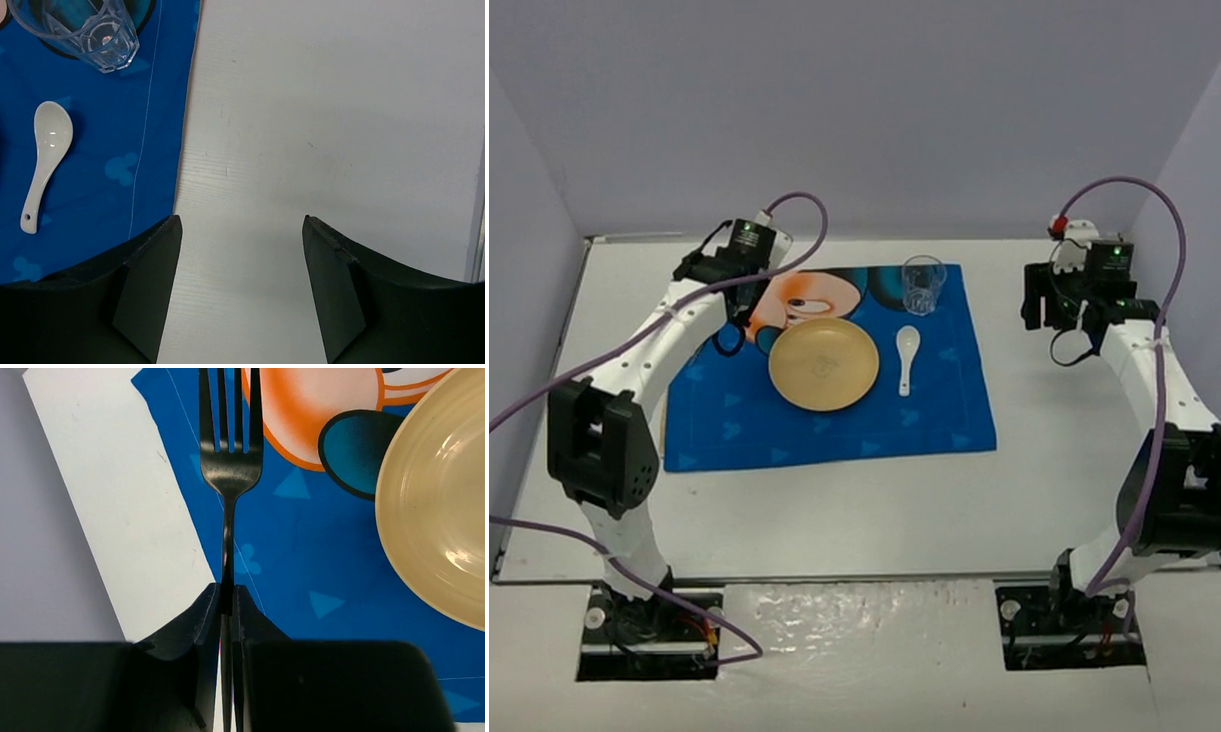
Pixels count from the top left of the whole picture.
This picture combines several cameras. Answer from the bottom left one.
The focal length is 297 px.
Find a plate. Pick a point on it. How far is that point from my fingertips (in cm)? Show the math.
Where the fingertips would meet: at (228, 589), depth ≈ 14.9 cm
Plate: at (439, 512), depth ≈ 22.6 cm
Forward = object depth − fingertip depth = 22.6 − 14.9 = 7.7 cm
Right of the fingertips ≈ 16.0 cm
Down from the fingertips ≈ -4.9 cm
Total distance = √(forward² + right² + down²) = √(7.7² + 16.0² + (-4.9)²) = 18.4 cm
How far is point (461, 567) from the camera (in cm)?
22.8
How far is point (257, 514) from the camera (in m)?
0.304
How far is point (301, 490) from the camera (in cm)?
27.6
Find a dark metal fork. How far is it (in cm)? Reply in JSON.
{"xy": [229, 459], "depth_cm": 12.7}
